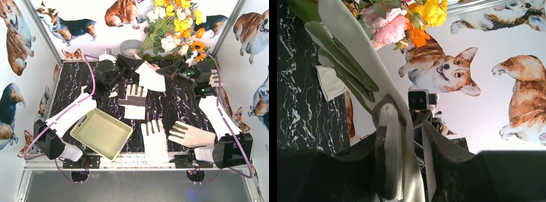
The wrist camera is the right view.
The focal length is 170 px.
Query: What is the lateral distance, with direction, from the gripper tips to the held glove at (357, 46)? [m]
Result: left 0.032 metres
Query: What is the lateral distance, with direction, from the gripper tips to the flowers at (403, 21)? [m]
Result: left 0.010 metres
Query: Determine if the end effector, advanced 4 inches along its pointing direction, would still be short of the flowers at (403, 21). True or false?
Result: true
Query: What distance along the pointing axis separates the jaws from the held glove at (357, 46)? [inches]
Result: around 0.5 inches
